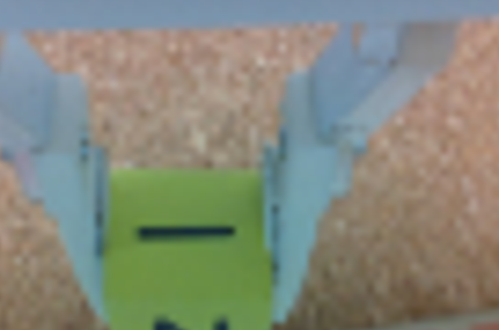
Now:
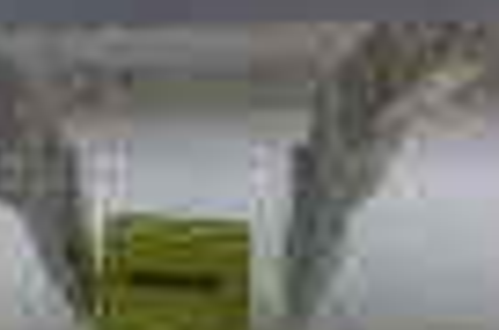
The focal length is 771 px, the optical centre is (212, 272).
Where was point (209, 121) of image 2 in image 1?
out of view
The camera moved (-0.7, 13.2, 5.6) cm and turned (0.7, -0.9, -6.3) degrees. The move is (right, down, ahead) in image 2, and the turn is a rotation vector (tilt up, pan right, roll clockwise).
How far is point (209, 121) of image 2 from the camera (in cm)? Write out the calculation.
Same point in image 1: out of view, so can't triangulate
Depth ≈ 24.0 cm
